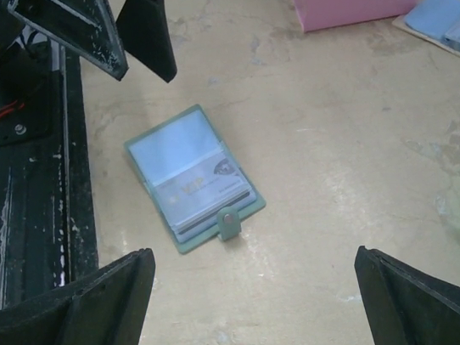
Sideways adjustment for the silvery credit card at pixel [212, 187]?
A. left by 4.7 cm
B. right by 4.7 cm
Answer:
A
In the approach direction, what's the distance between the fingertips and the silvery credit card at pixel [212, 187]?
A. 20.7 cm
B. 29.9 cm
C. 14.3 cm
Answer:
A
